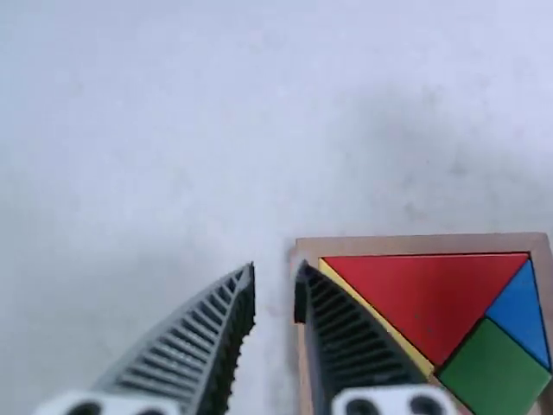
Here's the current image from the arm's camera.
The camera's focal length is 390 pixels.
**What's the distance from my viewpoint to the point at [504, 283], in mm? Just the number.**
175

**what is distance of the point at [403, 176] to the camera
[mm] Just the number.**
198

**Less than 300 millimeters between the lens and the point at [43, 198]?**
yes

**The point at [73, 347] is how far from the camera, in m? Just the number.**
0.179

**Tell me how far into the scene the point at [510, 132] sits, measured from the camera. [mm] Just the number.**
204

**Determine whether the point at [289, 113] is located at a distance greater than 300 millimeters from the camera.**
no

